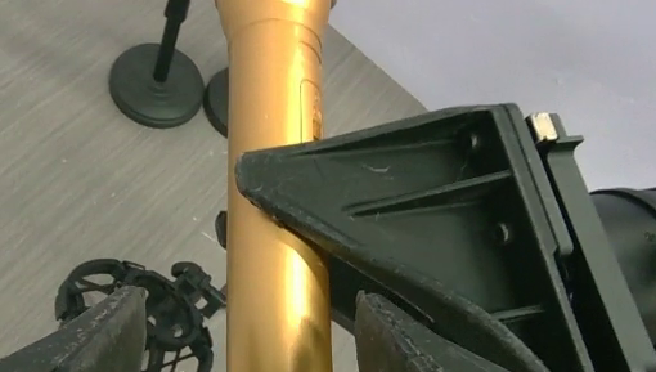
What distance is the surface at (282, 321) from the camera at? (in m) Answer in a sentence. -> I'd say 0.156 m.
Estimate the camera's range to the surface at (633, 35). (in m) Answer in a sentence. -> I'd say 0.669 m.
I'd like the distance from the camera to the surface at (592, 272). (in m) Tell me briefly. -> Roughly 0.163 m.
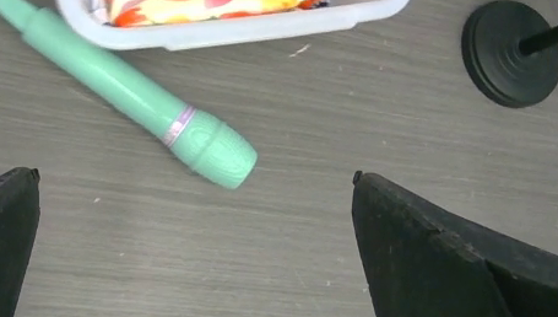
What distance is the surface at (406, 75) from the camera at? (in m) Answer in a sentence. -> I'd say 0.521 m.
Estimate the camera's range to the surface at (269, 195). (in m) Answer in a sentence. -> I'd say 0.453 m.
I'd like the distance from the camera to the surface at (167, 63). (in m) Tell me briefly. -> Roughly 0.431 m.
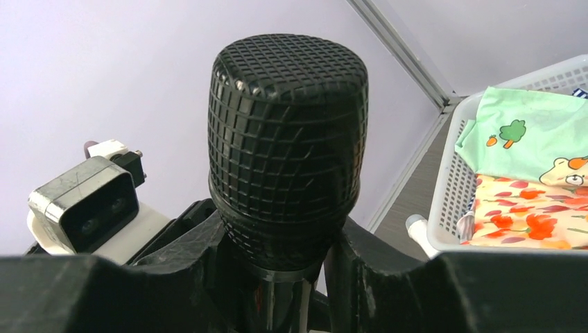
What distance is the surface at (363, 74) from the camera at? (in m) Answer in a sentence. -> I'd say 0.079 m.
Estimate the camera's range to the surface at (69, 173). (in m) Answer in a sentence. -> I'd say 0.153 m.
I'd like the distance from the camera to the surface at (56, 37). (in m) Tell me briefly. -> Roughly 0.530 m.
